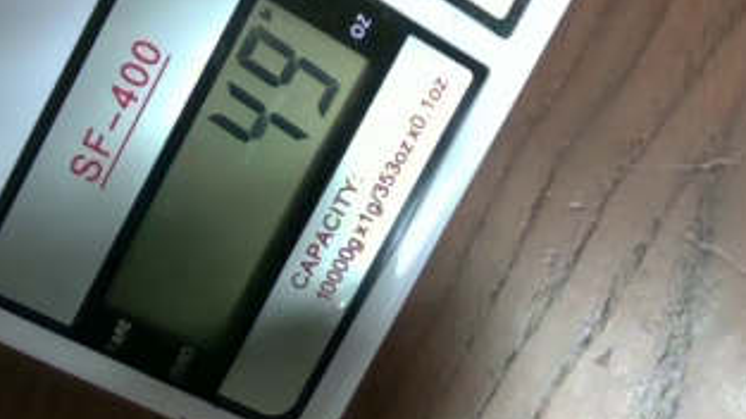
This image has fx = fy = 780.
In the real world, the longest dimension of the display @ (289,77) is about 5.3 cm.
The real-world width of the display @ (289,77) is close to 1.9 cm.
